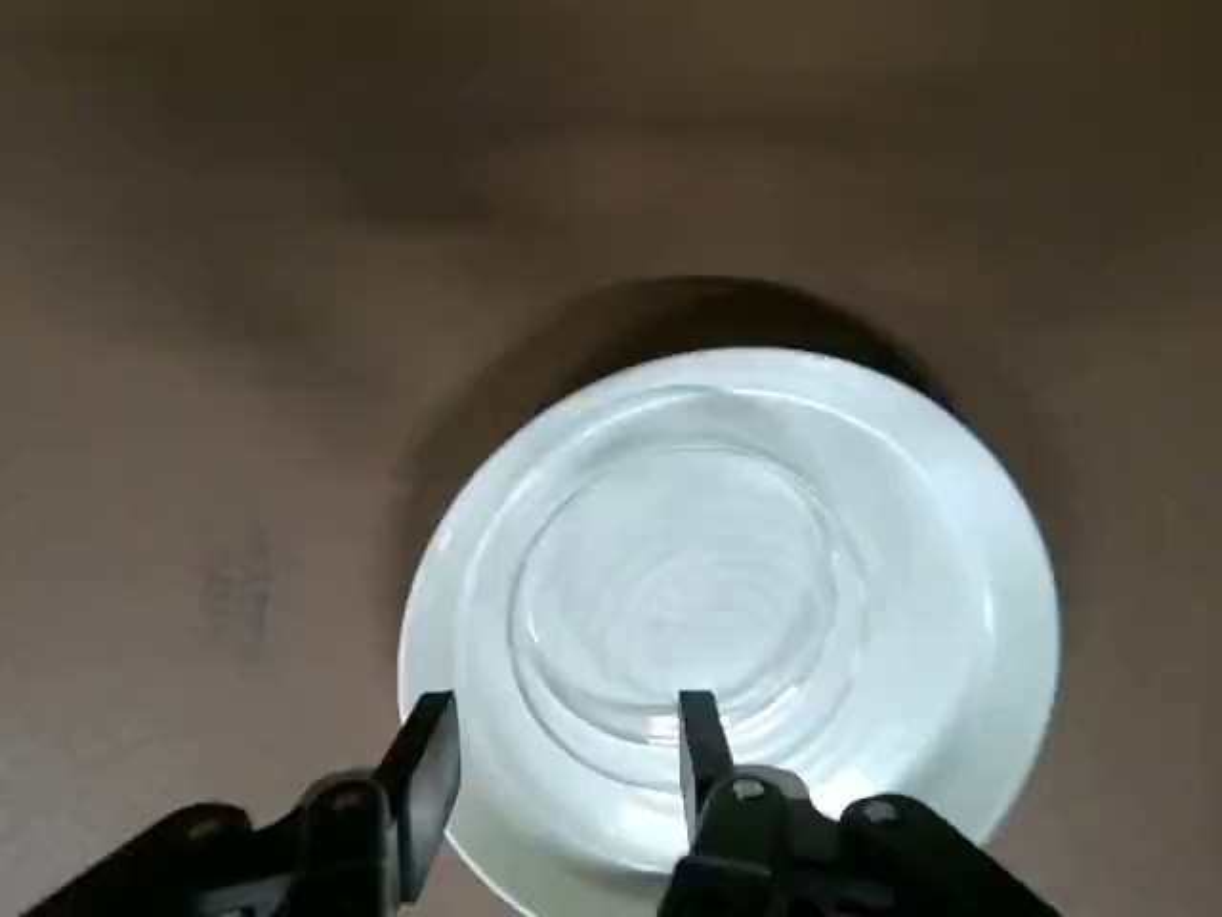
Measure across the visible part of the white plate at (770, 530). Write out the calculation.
True size ≈ 18.4 cm
Edges: (399, 692), (1043, 551)
Size in pixels = sqrt((1043 - 399)^2 + (692 - 551)^2) = 659 px
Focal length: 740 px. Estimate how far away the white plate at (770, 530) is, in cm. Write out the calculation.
Depth = focal length * true size / size in pixels = 740 * 18.4 / 659 = 20.7 cm
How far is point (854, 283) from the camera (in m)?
0.20
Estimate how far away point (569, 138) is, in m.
0.19
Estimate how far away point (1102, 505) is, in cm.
22.0
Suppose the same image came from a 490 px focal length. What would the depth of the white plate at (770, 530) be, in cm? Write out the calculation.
Depth = focal length * true size / size in pixels = 490 * 18.4 / 659 = 13.7 cm
